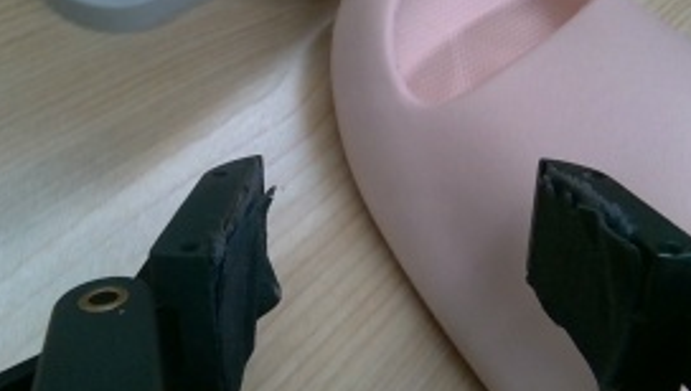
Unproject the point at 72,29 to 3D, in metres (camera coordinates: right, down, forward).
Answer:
(-0.080, -0.049, 0.161)

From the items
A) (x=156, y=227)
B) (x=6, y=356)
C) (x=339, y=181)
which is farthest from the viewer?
(x=339, y=181)

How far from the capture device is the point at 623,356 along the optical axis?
0.248 ft

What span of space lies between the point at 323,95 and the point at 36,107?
85 mm

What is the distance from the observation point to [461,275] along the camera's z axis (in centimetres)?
14.9

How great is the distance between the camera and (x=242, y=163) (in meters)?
0.098

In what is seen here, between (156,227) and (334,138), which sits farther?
(334,138)

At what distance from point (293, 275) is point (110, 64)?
0.082m

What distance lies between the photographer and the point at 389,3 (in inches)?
6.29

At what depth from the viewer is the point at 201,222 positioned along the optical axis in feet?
0.261

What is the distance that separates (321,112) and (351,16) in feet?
0.107

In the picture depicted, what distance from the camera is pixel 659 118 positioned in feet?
0.447

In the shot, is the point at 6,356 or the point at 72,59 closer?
the point at 6,356

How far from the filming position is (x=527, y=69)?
0.485 ft

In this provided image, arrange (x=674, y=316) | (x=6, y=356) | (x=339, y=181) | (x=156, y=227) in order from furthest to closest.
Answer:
(x=339, y=181), (x=156, y=227), (x=6, y=356), (x=674, y=316)

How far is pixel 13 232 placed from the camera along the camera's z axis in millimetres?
138

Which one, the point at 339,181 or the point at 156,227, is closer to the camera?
the point at 156,227

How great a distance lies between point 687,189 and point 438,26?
9.1cm

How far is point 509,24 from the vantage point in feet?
0.628

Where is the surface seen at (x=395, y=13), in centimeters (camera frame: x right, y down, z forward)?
(1.5, -5.3, 16.1)

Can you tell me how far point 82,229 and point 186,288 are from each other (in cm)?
8.7

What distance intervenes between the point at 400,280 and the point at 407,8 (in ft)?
0.276

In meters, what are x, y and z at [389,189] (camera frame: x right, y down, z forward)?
(0.013, -0.002, 0.159)
